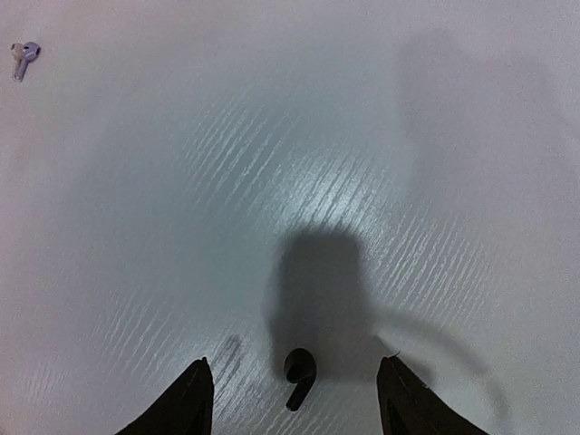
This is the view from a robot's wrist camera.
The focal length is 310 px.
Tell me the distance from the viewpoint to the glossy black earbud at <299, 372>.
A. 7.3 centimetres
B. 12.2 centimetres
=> B.
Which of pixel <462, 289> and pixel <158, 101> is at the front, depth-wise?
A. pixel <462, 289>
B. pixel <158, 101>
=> A.
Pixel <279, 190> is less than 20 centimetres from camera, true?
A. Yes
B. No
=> A.
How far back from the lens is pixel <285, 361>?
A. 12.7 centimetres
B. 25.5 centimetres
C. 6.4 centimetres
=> A.
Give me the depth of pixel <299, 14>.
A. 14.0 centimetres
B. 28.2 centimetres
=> A.
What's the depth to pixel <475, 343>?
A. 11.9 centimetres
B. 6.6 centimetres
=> A.
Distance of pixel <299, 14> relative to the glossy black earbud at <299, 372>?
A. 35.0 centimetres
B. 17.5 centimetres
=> B.
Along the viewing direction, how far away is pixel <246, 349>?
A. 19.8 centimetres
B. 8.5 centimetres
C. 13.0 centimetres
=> C.
